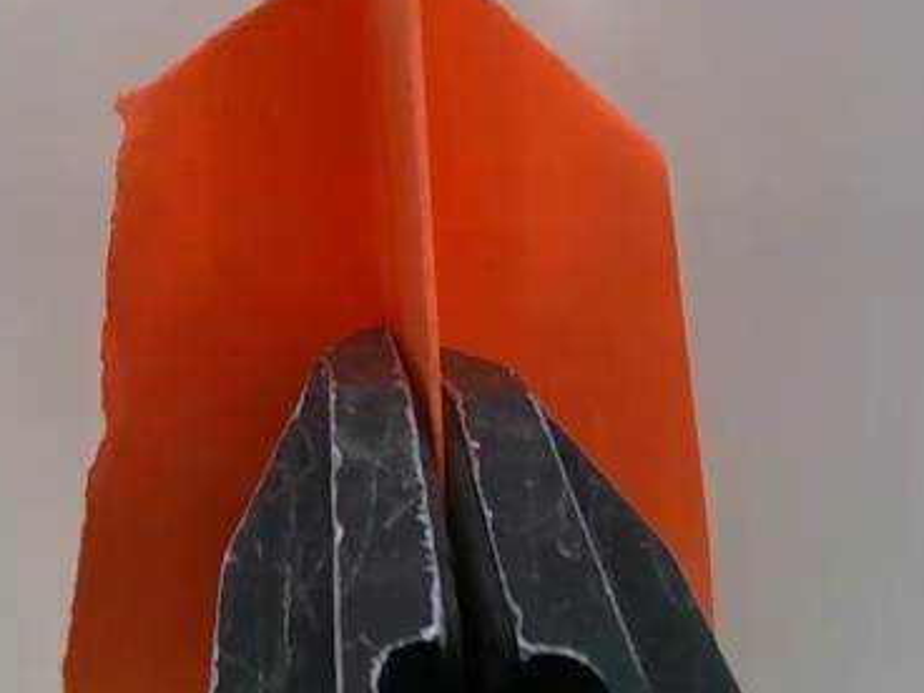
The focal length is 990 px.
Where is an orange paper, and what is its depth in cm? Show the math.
Position in the image: (274, 242)
Edges: (116, 203), (676, 261)
Size in the image = sqrt((676 - 116)^2 + (261 - 203)^2) = 563 px
Real size: about 6.5 cm
Depth = focal length * real size / size in the image = 990 * 6.5 / 563 = 11.4 cm
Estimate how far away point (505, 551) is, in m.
0.06
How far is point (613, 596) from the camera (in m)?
0.06
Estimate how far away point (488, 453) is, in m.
0.07
